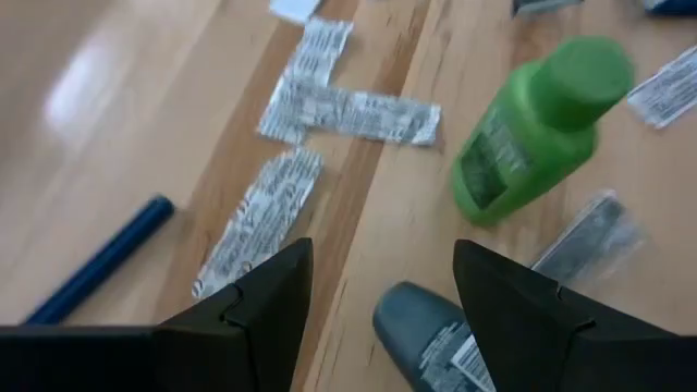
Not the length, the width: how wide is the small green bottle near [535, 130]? 3.7 centimeters
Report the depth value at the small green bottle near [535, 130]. 11.0 centimeters
